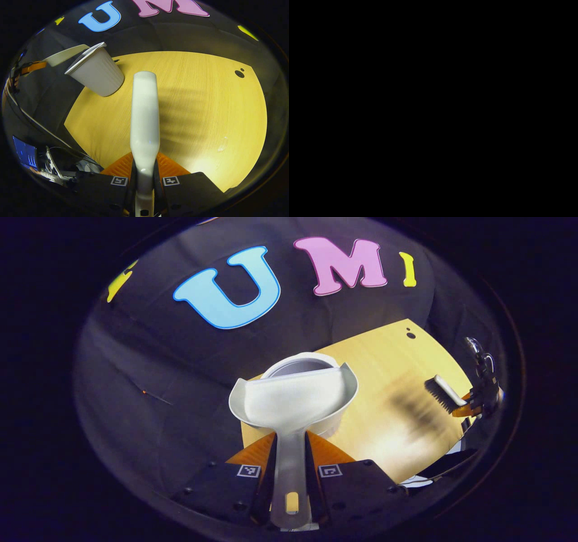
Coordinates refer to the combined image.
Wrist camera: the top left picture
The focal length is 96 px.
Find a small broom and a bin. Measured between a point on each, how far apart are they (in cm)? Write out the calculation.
Small broom: at (144, 111), depth: about 10.6 cm
Bin: at (96, 72), depth: about 31.0 cm
Gap in the image plane: about 24.6 cm
Depth gap = 31.0 - 10.6 = 20.4 cm
Straight-line distance = sqrt(gap in the image plane^2 + depth gap^2) = sqrt(24.6^2 + 20.4^2) = 32.0 cm
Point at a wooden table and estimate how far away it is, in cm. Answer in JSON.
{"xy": [205, 105], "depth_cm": 26.0}
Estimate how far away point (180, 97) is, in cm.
30.3
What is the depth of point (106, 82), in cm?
37.2
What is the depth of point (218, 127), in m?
0.219
